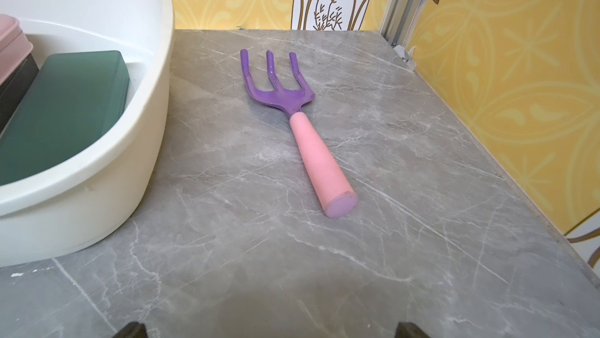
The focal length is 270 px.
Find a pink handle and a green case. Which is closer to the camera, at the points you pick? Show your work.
Pink handle: at (335, 194), depth ≈ 19.1 cm
Green case: at (71, 107), depth ≈ 21.7 cm
Comparison: 19.1 < 21.7
Answer: pink handle
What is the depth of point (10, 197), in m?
0.10
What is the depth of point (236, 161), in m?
0.23
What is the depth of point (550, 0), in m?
0.26
